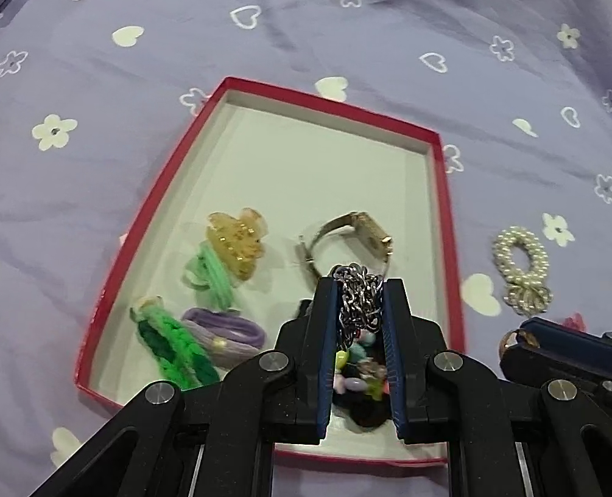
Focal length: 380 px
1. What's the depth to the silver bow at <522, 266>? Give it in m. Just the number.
0.290
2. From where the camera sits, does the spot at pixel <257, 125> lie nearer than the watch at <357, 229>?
no
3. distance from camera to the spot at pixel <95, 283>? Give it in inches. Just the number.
8.4
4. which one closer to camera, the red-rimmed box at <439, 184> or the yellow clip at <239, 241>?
yellow clip
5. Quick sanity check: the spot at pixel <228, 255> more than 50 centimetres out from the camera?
no
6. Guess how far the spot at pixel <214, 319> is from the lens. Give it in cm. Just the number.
20.9
